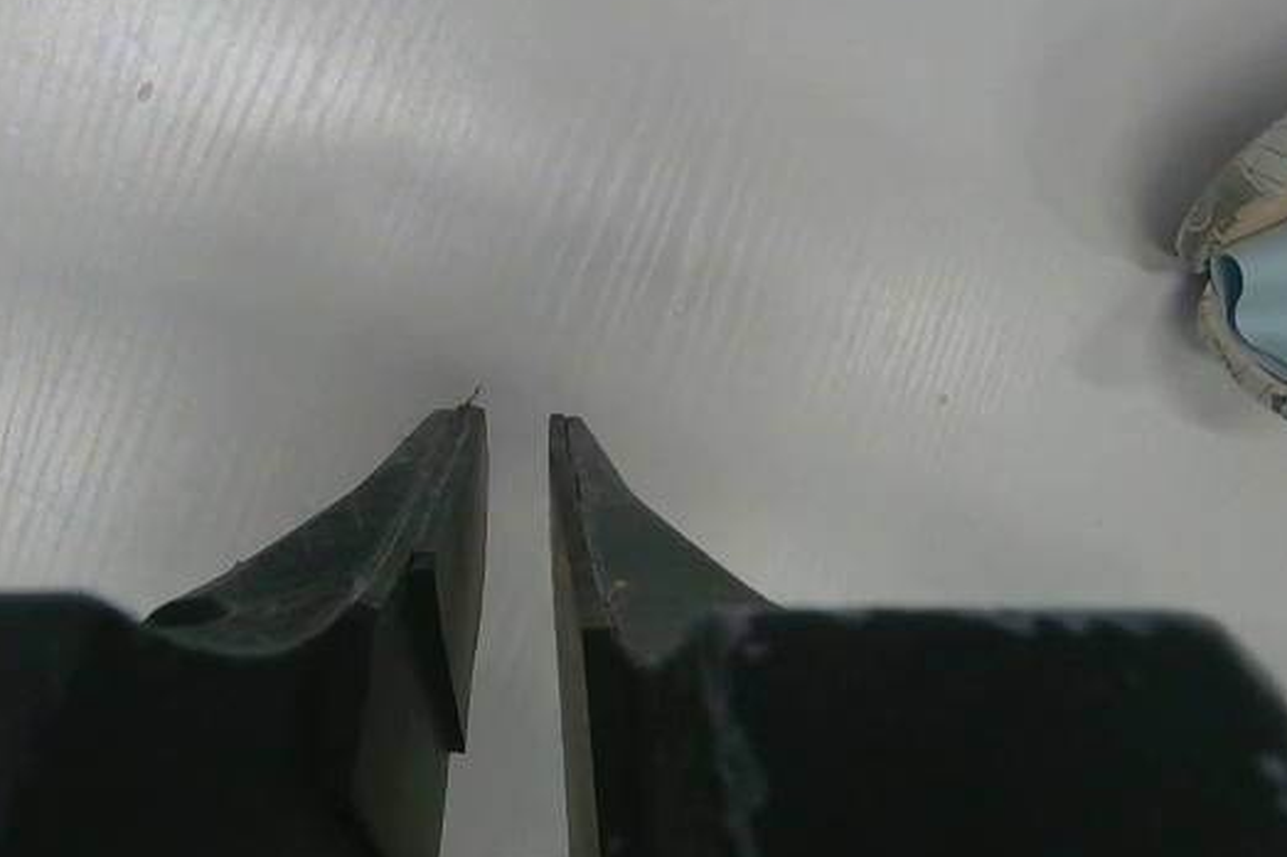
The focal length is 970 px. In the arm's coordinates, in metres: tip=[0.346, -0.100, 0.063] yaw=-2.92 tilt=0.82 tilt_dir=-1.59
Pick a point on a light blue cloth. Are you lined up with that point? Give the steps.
Light blue cloth: at (1266, 277)
Spot straight below the gripper: (458, 374)
Offset right in the image ≈ 0.194 m
Offset up in the image ≈ 0.021 m
Image right, in the arm's axes = (cos(yaw), sin(yaw)) = (cos(-2.92), sin(-2.92)) = (-0.976, -0.220)
Image up, in the arm's axes = (-sin(yaw), cos(yaw)) = (0.220, -0.976)
Move = offset right * image right + offset up * image up = 0.194 * (-0.976, -0.220) + 0.021 * (0.220, -0.976) = (-0.185, -0.063) m
Target = tip + move = (0.346, -0.100) + (-0.185, -0.063) = (0.161, -0.163) m
Distance to move = sqrt((-0.185)^2 + (-0.063)^2) = 0.195 m
Lined up (within 0.02 m)? 0.195 >= 0.02, so no
